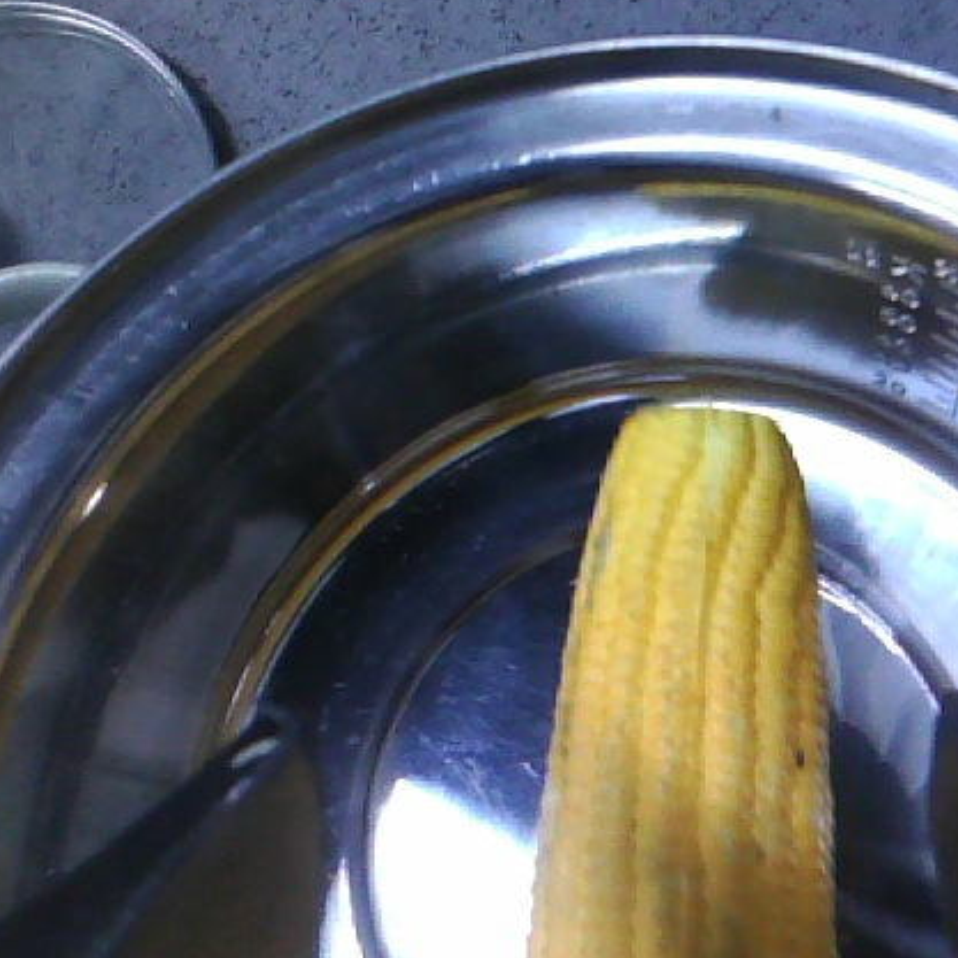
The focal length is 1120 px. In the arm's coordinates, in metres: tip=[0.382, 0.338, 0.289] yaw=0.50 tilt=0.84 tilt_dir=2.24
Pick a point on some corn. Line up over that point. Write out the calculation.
Corn: at (688, 752)
Going straight down, the gripper lands at: (695, 854)
Error right in the picture ~ 0.000 m
Error up in the picture ~ 0.015 m
Picture right, in the arm's axes = (cos(yaw), sin(yaw)) = (cos(0.50), sin(0.50)) = (0.878, 0.479)
Picture up, in the arm's axes = (-sin(yaw), cos(yaw)) = (-0.479, 0.878)
Move = error right * picture right + error up * picture up = 0.000 * (0.878, 0.479) + 0.015 * (-0.479, 0.878) = (-0.007, 0.013) m
New position = tip + move = (0.382, 0.338) + (-0.007, 0.013) = (0.375, 0.351) m
Distance to move = sqrt((-0.007)**2 + 0.013**2) = 0.015 m
Lined up before the move (within 0.02 m)? 0.015 < 0.02, so yes
